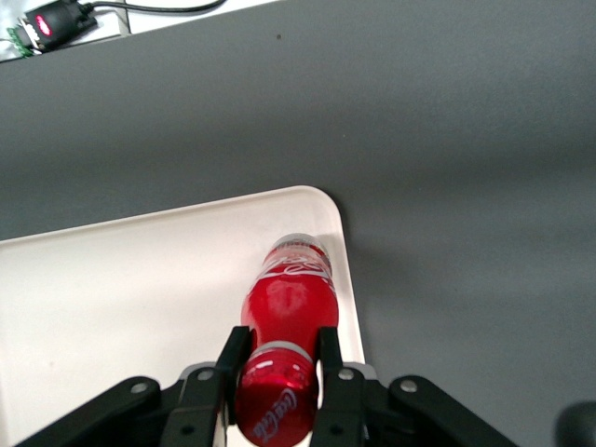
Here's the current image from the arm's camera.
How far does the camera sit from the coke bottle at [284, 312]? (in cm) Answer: Approximately 15.3 cm
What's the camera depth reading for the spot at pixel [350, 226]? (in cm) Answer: Approximately 32.3 cm
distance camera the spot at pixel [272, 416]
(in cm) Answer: Approximately 11.5 cm
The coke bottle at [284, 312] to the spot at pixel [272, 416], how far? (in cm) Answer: Approximately 4.5 cm
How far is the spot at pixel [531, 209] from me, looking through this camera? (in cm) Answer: Approximately 31.0 cm
